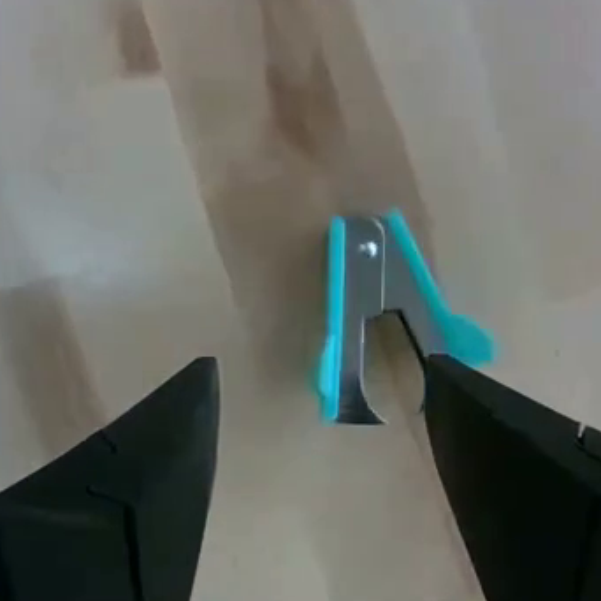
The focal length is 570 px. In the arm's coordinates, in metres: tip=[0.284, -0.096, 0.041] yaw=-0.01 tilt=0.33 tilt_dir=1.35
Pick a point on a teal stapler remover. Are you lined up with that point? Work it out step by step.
Teal stapler remover: at (354, 294)
Going straight down, the gripper lands at: (303, 346)
Gap right in the picture ~ 0.012 m
Gap up in the picture ~ 0.015 m
Picture right, in the arm's axes = (cos(yaw), sin(yaw)) = (cos(-0.01), sin(-0.01)) = (1.000, -0.010)
Picture up, in the arm's axes = (-sin(yaw), cos(yaw)) = (0.010, 1.000)
Move = gap right * picture right + gap up * picture up = 0.012 * (1.000, -0.010) + 0.015 * (0.010, 1.000) = (0.012, 0.015) m
Target = tip + move = (0.284, -0.096) + (0.012, 0.015) = (0.296, -0.081) m
Distance to move = sqrt(0.012**2 + 0.015**2) = 0.019 m
Lined up (within 0.02 m)? 0.019 < 0.02, so yes
